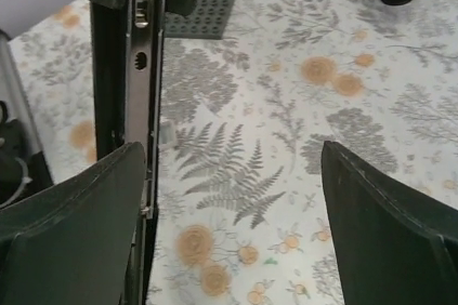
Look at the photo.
Is the floral cloth at pixel (450, 89) inside 50 cm of the manipulator's finger tips? Write 1 for yes and 0 for no. 1
